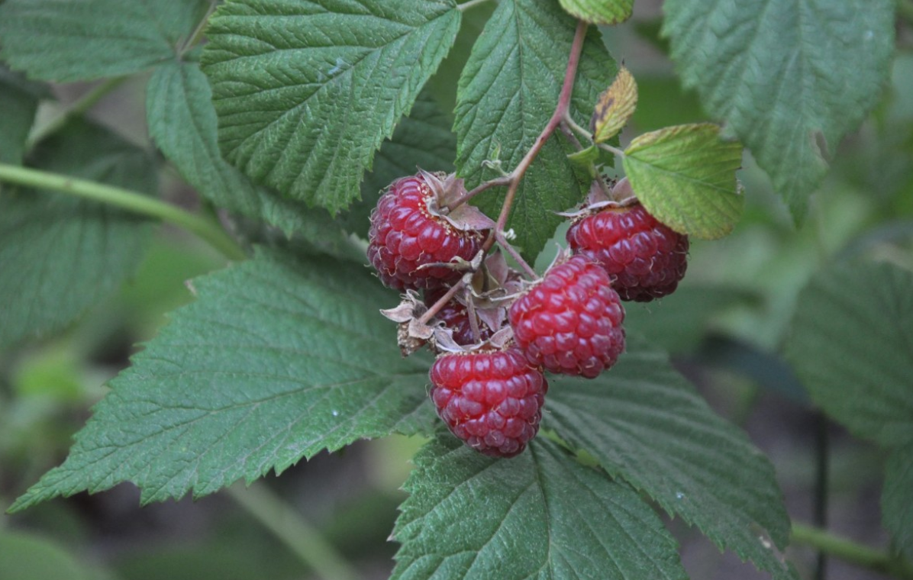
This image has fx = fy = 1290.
Input: Ignore everything else; how wide is the yellowing leaf @ column 688, row 178 (mm)? Digits only.
Output: 19
Input: What's the grasp width for the cluster of raspberries (mm)? Digits only.
Output: 43
Input: How wide do my fingers need to spread to hold the green leaf @ column 248, row 383 (mm)? Digits only.
Output: 34
Input: Which one is more in the foreground, the cluster of raspberries or the green leaf @ column 248, row 383?
Output: cluster of raspberries
Input: Could you tell me the width of the raspberry @ column 415, row 237 (mm)? Digits only.
Output: 17
